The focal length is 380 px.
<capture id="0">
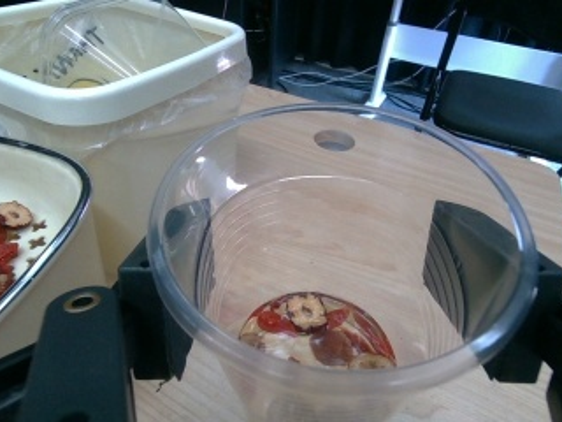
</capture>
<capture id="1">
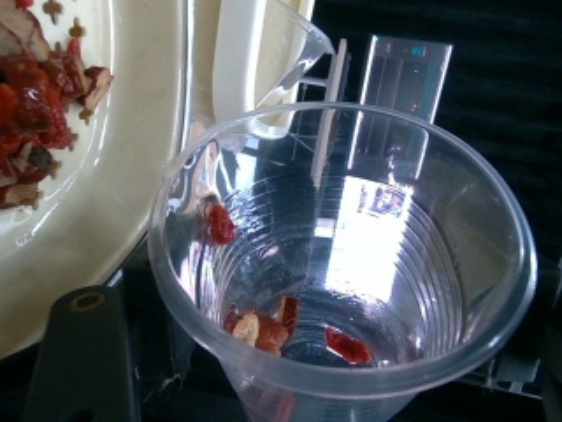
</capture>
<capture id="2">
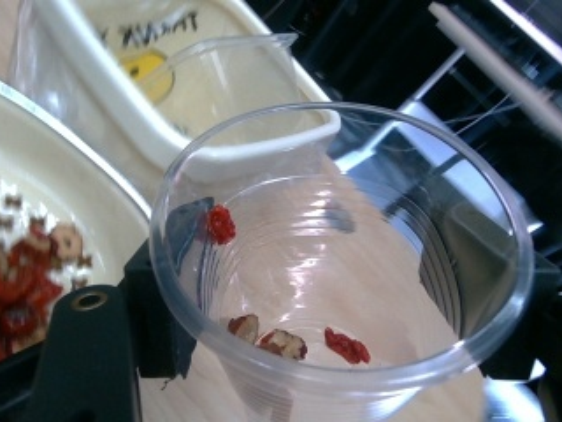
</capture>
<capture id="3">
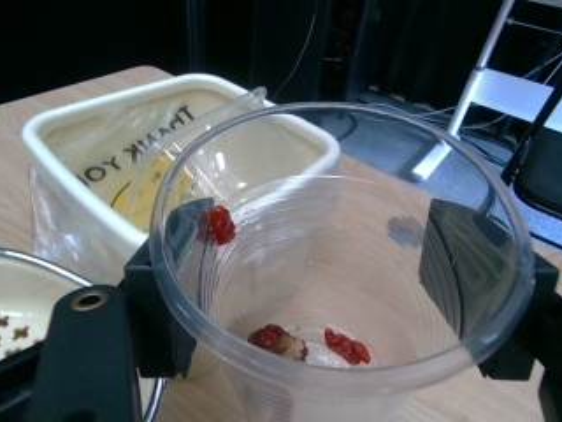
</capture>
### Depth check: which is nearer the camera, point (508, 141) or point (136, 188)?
point (136, 188)

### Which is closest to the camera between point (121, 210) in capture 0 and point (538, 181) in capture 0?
point (121, 210) in capture 0

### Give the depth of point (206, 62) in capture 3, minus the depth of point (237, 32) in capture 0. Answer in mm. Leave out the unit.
1368

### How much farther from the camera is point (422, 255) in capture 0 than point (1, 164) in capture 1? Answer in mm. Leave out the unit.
45

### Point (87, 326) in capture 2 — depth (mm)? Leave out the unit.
60

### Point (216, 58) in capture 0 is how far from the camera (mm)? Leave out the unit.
243

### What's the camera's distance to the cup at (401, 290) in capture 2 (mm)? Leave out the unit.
139

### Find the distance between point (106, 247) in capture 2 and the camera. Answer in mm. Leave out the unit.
159

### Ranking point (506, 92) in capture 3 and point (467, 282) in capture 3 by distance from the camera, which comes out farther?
point (506, 92) in capture 3

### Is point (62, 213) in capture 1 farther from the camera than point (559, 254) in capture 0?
No

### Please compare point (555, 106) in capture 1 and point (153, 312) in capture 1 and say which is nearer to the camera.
point (153, 312) in capture 1

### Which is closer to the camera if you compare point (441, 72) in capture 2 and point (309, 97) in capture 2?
point (309, 97) in capture 2

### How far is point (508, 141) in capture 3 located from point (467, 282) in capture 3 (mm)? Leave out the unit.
2094

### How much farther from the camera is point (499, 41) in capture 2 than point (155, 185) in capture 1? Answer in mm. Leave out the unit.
1355

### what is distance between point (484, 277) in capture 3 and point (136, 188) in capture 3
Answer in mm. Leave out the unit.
287

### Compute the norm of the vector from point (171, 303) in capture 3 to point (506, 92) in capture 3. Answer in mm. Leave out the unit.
1804

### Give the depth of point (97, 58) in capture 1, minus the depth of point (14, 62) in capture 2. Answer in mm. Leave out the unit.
-67

